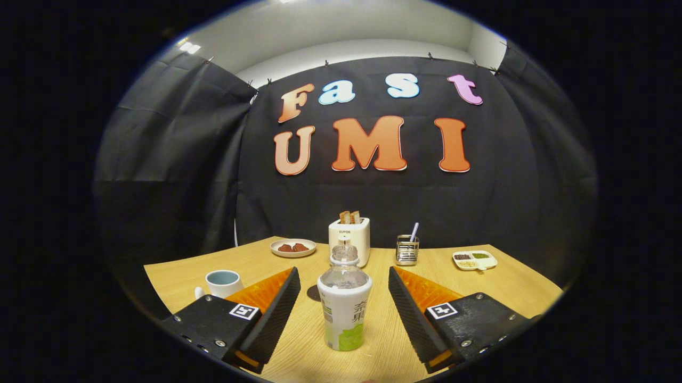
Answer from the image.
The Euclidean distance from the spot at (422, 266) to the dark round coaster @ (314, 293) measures 13.1 inches.
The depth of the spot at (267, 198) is 38.6 inches.
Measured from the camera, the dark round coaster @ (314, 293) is 13.2 inches away.
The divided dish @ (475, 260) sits 15.9 inches from the camera.
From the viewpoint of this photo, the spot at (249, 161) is 41.4 inches away.
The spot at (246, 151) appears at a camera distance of 42.2 inches.
